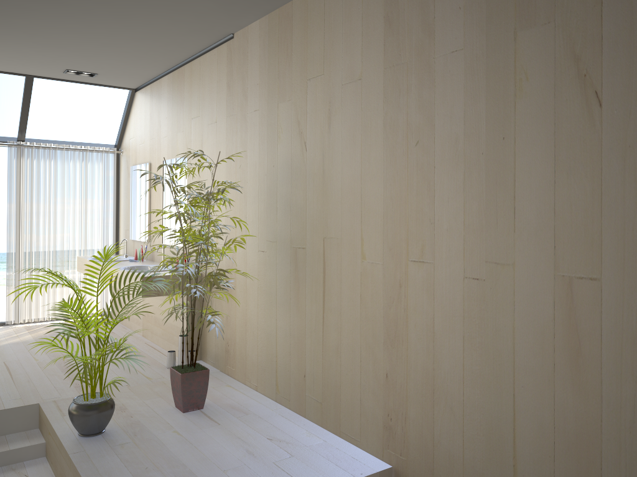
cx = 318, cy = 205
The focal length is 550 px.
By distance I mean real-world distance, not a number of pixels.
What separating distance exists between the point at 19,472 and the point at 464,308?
285 centimetres

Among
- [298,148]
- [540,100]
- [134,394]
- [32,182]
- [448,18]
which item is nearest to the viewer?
[540,100]

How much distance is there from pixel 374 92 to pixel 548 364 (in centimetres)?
163

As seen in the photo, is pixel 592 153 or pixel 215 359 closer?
pixel 592 153

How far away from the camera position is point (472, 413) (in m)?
2.46

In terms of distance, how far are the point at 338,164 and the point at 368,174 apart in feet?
0.93

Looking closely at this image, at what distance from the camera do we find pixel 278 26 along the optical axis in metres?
3.86

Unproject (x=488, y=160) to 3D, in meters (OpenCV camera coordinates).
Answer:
(0.74, -0.20, 2.41)

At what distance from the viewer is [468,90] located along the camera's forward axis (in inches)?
98.4

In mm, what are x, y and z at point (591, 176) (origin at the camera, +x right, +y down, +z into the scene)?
(1007, -107, 2033)

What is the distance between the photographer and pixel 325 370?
3371 millimetres

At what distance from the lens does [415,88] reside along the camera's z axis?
2.77 metres

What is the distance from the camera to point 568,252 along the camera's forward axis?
210 centimetres

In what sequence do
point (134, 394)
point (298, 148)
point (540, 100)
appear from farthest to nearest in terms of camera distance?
1. point (134, 394)
2. point (298, 148)
3. point (540, 100)

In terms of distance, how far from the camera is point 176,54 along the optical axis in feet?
16.5

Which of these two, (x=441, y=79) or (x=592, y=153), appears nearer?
(x=592, y=153)

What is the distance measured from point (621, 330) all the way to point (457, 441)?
3.19 feet

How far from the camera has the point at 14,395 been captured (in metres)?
3.93

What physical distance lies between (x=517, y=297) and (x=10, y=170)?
232 inches

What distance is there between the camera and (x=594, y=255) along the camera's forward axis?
6.63 feet

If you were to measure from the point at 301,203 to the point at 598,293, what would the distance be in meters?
1.98

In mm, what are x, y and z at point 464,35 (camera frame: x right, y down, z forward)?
(670, -781, 2519)

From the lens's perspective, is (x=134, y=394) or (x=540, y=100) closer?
(x=540, y=100)
